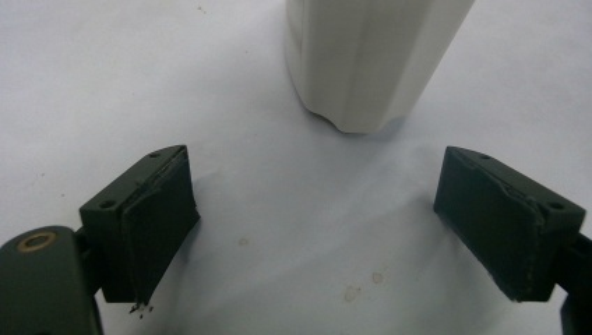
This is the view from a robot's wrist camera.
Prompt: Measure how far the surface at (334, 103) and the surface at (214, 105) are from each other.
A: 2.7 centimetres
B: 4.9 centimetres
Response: B: 4.9 centimetres

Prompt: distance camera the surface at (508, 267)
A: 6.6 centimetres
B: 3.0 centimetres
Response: A: 6.6 centimetres

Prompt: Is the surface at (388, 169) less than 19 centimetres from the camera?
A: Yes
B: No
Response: A: Yes

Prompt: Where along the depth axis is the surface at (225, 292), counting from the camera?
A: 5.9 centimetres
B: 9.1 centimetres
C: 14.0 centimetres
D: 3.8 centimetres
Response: B: 9.1 centimetres

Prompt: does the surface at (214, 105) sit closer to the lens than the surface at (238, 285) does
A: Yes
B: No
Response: B: No

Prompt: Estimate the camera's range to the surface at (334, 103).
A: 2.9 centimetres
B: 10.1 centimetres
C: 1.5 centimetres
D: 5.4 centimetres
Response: B: 10.1 centimetres

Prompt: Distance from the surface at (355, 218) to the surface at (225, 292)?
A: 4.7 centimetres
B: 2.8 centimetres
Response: A: 4.7 centimetres

